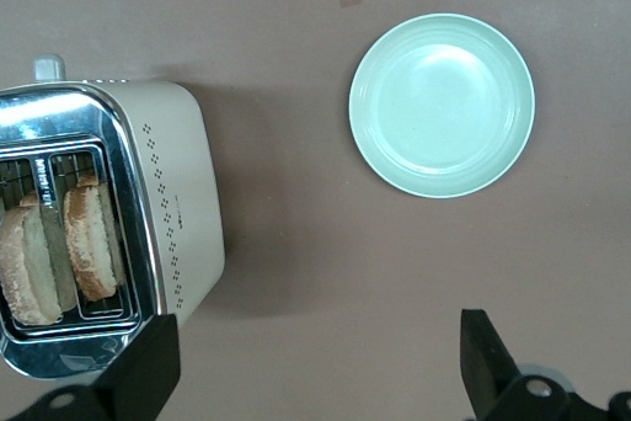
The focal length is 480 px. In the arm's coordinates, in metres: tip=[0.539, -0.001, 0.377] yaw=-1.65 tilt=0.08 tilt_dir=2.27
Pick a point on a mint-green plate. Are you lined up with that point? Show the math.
Mint-green plate: at (440, 94)
Where the gripper would land: (362, 150)
Error right in the image ~ 0.088 m
Error up in the image ~ 0.060 m
Image right, in the arm's axes = (cos(yaw), sin(yaw)) = (cos(-1.65), sin(-1.65)) = (-0.079, -0.997)
Image up, in the arm's axes = (-sin(yaw), cos(yaw)) = (0.997, -0.079)
Move = error right * image right + error up * image up = 0.088 * (-0.079, -0.997) + 0.060 * (0.997, -0.079) = (0.053, -0.092) m
Goal = tip + move = (0.539, -0.001) + (0.053, -0.092) = (0.592, -0.093) m
Distance to move = sqrt(0.053**2 + (-0.092)**2) = 0.106 m
Lined up (within 0.02 m)? 0.106 >= 0.02, so no
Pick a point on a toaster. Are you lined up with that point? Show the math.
Toaster: at (47, 133)
Where the gripper would land: (362, 150)
Error right in the image ~ -0.240 m
Error up in the image ~ 0.043 m
Image right, in the arm's axes = (cos(yaw), sin(yaw)) = (cos(-1.65), sin(-1.65)) = (-0.079, -0.997)
Image up, in the arm's axes = (-sin(yaw), cos(yaw)) = (0.997, -0.079)
Move = error right * image right + error up * image up = -0.240 * (-0.079, -0.997) + 0.043 * (0.997, -0.079) = (0.062, 0.236) m
Goal = tip + move = (0.539, -0.001) + (0.062, 0.236) = (0.601, 0.235) m
Distance to move = sqrt(0.062**2 + 0.236**2) = 0.244 m
Lined up (within 0.02 m)? 0.244 >= 0.02, so no
